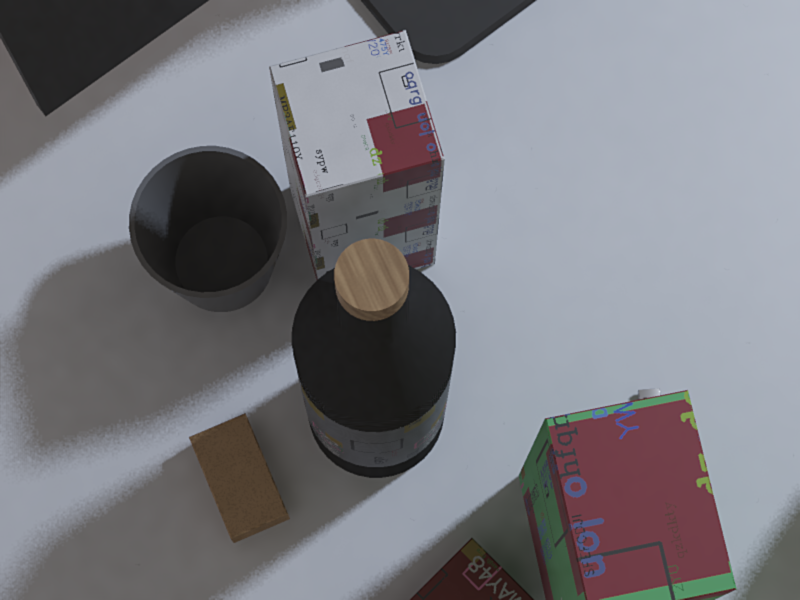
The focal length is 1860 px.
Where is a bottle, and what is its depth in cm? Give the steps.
Position in the image: (374, 360)
Endpoints: (292, 345), (451, 370)
Size in pixels = √((451 − 292)² + (370 − 345)²) = 161 px
True size ≈ 7.3 cm
Distance = focal length × true size / size in pixels = 1860 × 7.3 / 161 = 84.3 cm
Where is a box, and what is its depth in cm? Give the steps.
Position in the image: (239, 478)
Endpoints: (216, 425), (260, 530)
Size in pixels = √((260 − 216)² + (530 − 425)²) = 114 px
True size ≈ 6.2 cm
Distance = focal length × true size / size in pixels = 1860 × 6.2 / 114 = 101.2 cm
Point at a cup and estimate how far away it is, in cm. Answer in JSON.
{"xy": [209, 226], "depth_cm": 105.7}
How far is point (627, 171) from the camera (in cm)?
107.0
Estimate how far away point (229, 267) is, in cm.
105.1
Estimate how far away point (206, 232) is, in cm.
105.6
